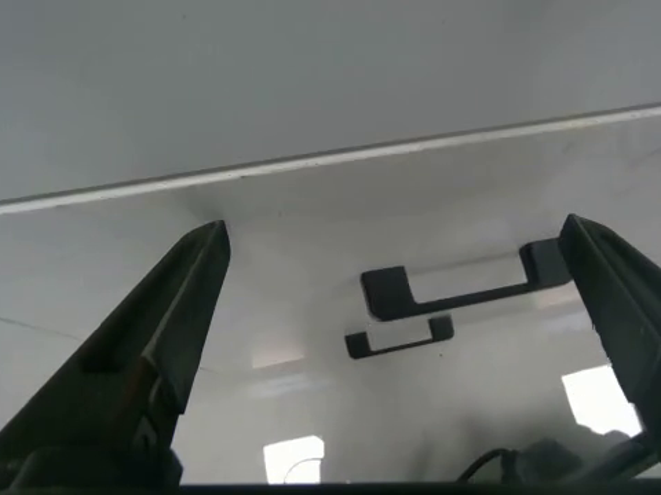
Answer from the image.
The distance between the camera and the spot at pixel [415, 62] comes out to 10.2 centimeters.
The spot at pixel [521, 98] has a depth from the camera of 11.9 centimeters.
Going straight from the spot at pixel [519, 253] to the spot at pixel [415, 62] covers 15.8 centimeters.
Going straight from the spot at pixel [75, 442] to the spot at pixel [196, 193] covers 7.8 centimeters.
From where the picture was taken, the spot at pixel [238, 103] is about 10.6 centimeters away.
